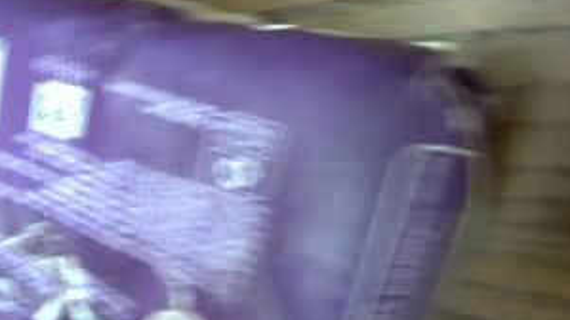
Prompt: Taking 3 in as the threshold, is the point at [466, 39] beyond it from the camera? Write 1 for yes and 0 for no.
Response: 1

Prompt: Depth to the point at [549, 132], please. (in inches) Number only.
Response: 5.0

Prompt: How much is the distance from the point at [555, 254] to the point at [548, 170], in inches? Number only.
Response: 0.7

